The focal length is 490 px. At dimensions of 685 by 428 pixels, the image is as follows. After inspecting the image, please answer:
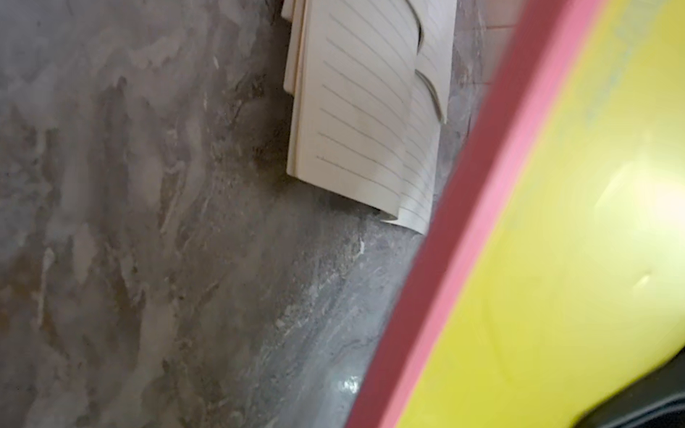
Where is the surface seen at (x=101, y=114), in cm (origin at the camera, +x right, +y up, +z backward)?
(-5.4, 2.1, -10.7)

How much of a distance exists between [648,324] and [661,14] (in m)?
0.10

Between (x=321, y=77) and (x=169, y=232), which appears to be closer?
(x=169, y=232)

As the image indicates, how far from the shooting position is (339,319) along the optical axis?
0.25 m

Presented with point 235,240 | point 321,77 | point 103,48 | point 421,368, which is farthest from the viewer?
point 321,77

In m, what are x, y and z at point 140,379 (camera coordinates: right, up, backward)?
(-0.053, -0.040, -0.124)

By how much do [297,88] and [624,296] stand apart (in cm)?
11.5

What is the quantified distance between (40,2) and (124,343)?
0.07 meters

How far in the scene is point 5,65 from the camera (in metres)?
0.09

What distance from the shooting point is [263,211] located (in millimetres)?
172

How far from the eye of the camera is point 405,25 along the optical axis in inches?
10.03

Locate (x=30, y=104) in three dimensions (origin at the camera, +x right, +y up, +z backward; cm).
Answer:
(-6.1, 2.0, -9.2)

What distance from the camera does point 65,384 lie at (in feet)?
0.34

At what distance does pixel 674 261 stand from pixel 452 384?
7.1cm

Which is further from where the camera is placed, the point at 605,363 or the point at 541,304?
the point at 605,363

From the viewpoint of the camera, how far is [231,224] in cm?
15.5

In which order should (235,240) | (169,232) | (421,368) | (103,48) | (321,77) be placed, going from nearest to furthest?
(421,368) → (103,48) → (169,232) → (235,240) → (321,77)

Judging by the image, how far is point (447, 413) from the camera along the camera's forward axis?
0.11 metres

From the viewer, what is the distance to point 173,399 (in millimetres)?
136

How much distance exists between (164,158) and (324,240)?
10.6 cm

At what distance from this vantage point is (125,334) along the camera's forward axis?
0.387ft

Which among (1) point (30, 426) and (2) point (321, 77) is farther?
(2) point (321, 77)

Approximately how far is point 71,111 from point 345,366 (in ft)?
0.64
